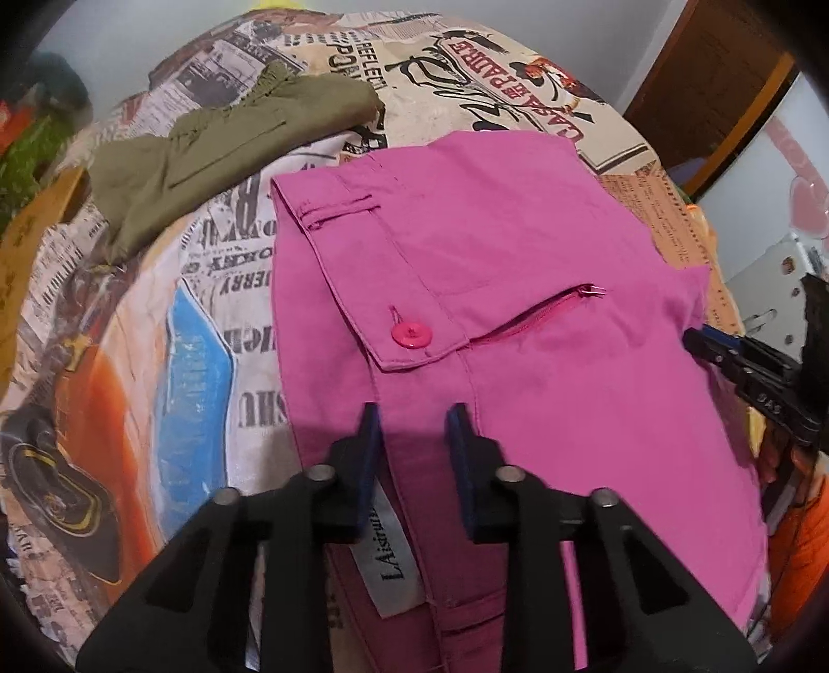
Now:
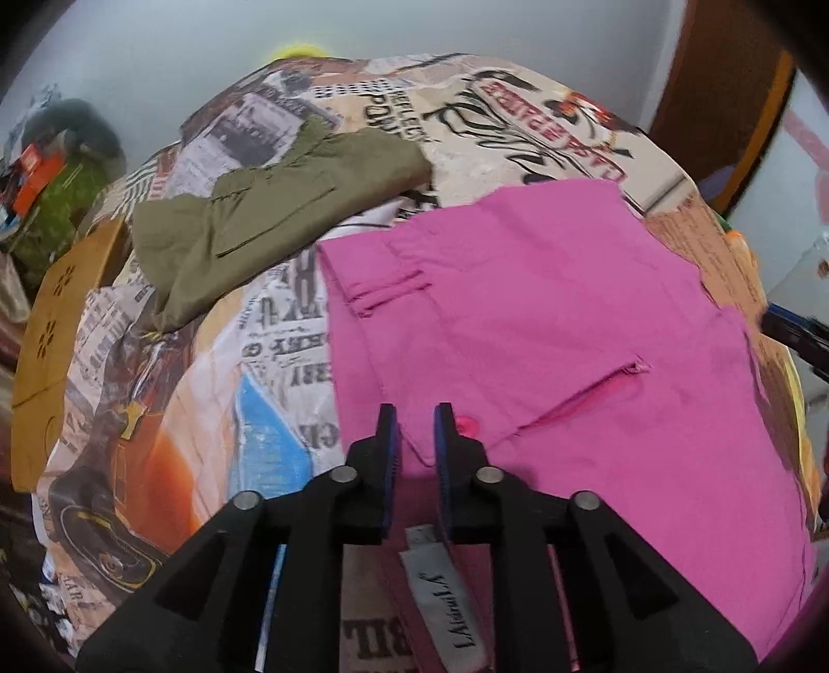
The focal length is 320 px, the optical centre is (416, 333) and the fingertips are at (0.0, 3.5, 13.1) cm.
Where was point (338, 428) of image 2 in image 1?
[261, 332]
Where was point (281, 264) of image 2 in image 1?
[227, 191]
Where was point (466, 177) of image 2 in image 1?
[416, 120]
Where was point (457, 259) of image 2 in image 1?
[405, 188]
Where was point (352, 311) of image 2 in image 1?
[299, 226]
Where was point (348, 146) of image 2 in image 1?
[305, 86]
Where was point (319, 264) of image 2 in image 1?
[261, 189]
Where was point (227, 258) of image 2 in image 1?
[178, 187]
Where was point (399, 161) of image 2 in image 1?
[351, 98]
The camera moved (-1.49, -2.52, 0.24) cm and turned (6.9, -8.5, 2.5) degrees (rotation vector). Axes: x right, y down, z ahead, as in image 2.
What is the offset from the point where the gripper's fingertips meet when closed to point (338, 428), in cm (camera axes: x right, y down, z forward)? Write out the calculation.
Match in image 1: (261, 332)
Lens distortion: too large to triangulate
Depth by eye ≈ 14.4 cm
Right of the camera ≈ -3.7 cm
Down from the camera ≈ 4.5 cm
Offset = (right, down, depth) − fingertips = (-3.7, 4.5, 14.4) − (0.0, 3.5, 13.1) = (-3.7, 1.0, 1.3) cm
Between the fingers? maybe
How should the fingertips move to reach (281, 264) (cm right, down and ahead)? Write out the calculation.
Match in image 1: (227, 191)
Lens distortion: too large to triangulate
Depth by eye ≈ 22.3 cm
Right of the camera ≈ -10.2 cm
Down from the camera ≈ -5.2 cm
Offset = (right, down, depth) − fingertips = (-10.2, -5.2, 22.3) − (0.0, 3.5, 13.1) = (-10.2, -8.7, 9.2) cm
Between the fingers? no
